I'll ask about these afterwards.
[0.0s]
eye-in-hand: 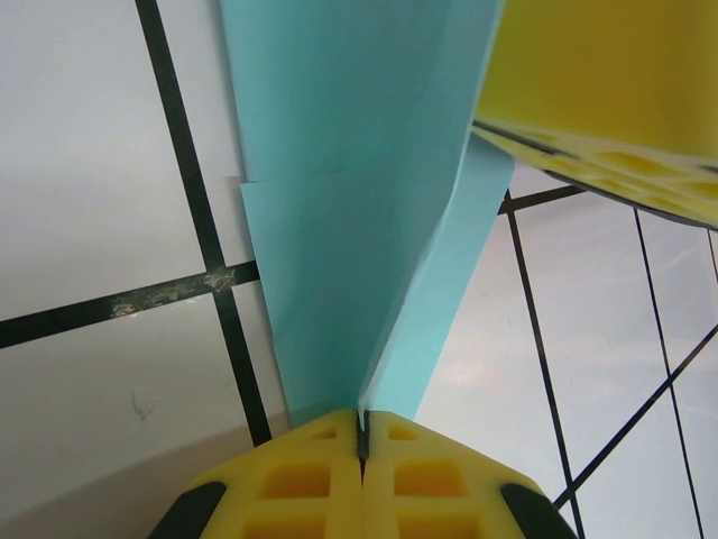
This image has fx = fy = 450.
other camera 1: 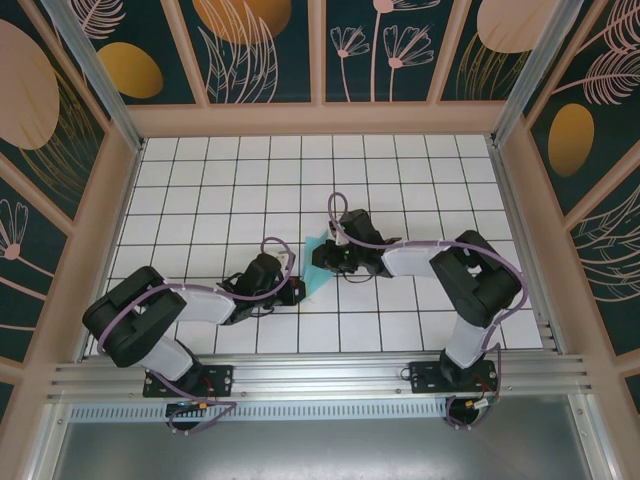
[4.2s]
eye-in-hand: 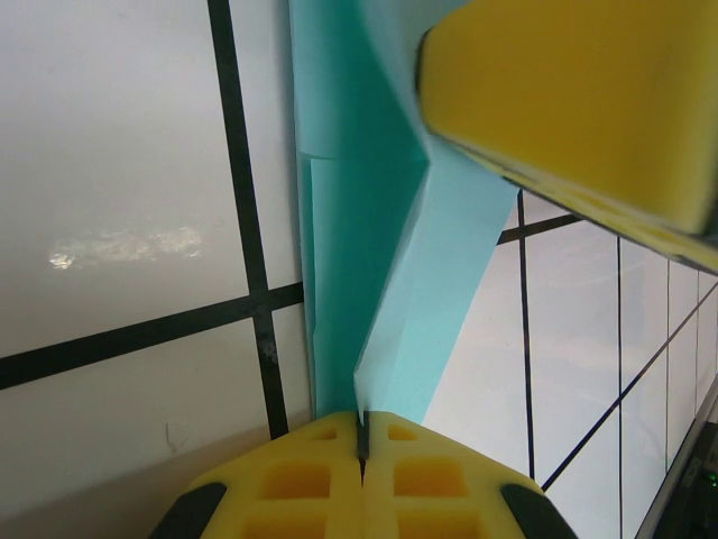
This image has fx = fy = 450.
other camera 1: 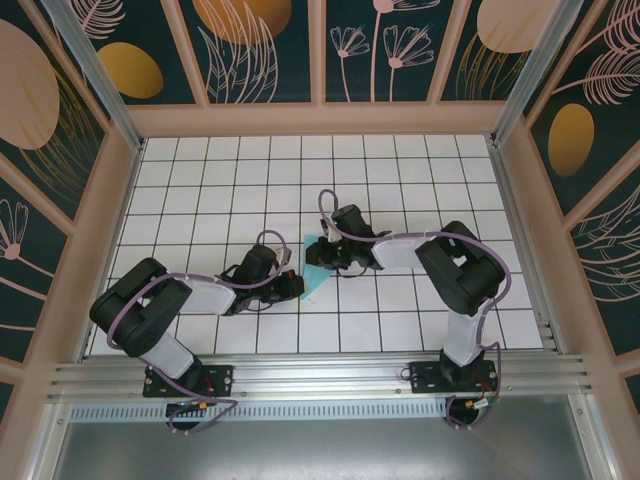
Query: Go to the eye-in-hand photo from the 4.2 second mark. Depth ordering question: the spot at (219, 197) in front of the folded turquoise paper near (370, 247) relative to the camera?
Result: Yes.
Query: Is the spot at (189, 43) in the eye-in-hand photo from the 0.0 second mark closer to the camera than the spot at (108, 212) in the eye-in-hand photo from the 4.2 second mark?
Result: No.
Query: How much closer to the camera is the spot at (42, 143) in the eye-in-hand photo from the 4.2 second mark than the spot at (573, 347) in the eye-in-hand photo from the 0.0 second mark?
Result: 105 millimetres.
